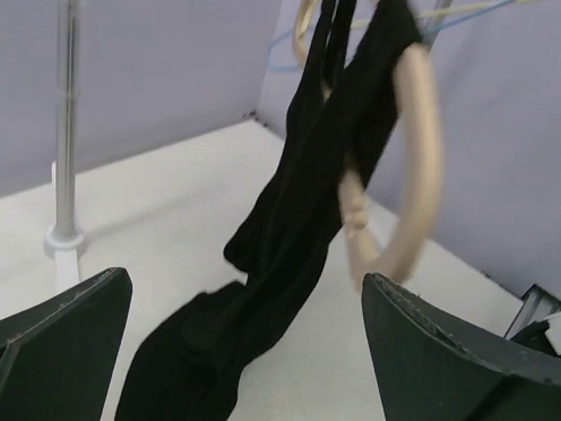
> Which one is deeper in the image, pixel column 472, row 168 or pixel column 82, row 62?
pixel column 472, row 168
> Between pixel column 222, row 401 and pixel column 257, row 77, what's the distance? [m]
0.784
> Estimate how far pixel column 127, row 211 lies from pixel column 472, row 168 in the physical scene. [m]
0.634
> Estimate the distance from the camera to pixel column 127, row 211. [m]
0.739
> What's the distance to pixel column 480, row 105 from the camera position? [m]
0.811
